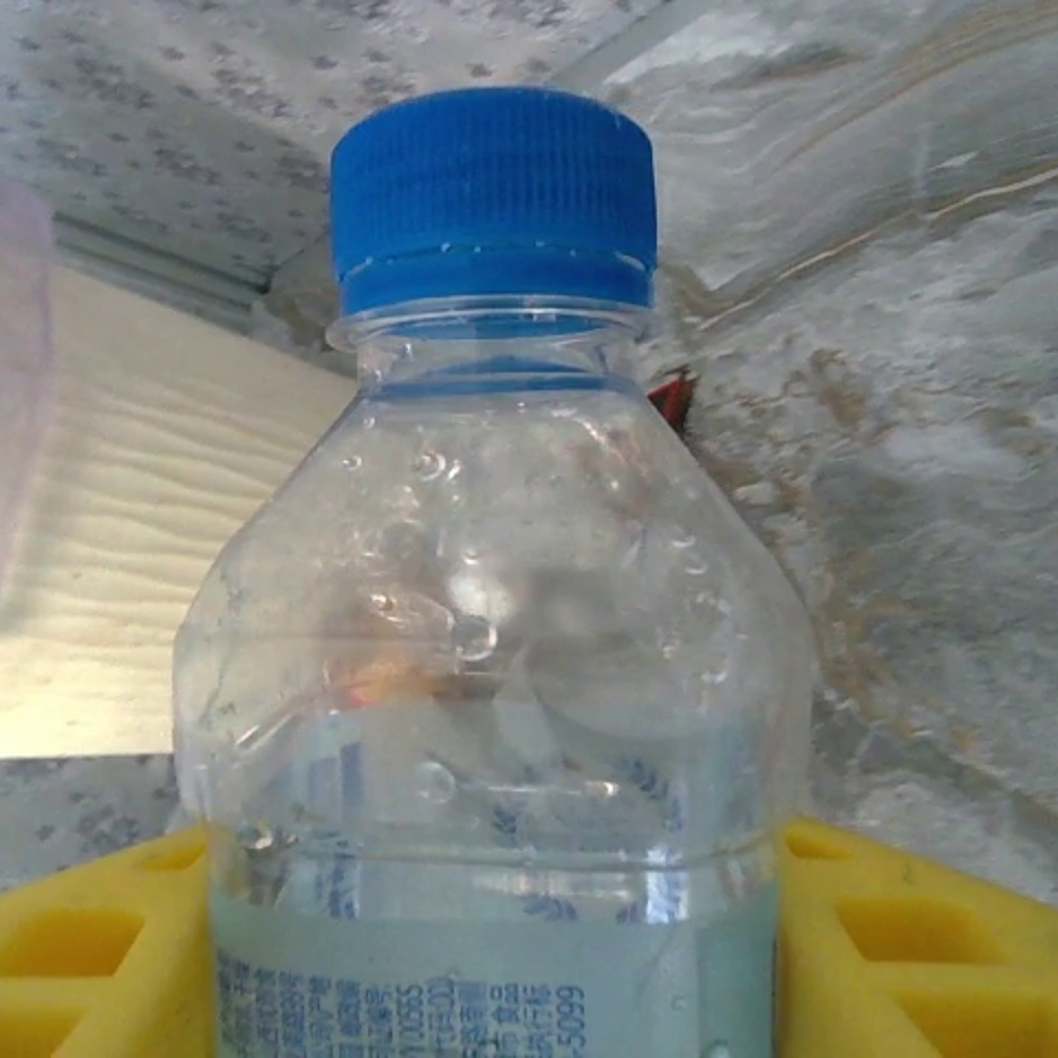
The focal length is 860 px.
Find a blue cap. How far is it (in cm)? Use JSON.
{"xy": [472, 188], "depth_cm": 7.7}
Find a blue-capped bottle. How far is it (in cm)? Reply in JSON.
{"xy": [497, 662], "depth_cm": 6.6}
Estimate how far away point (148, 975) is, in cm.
6.0
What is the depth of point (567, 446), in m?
0.077
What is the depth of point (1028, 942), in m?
0.062
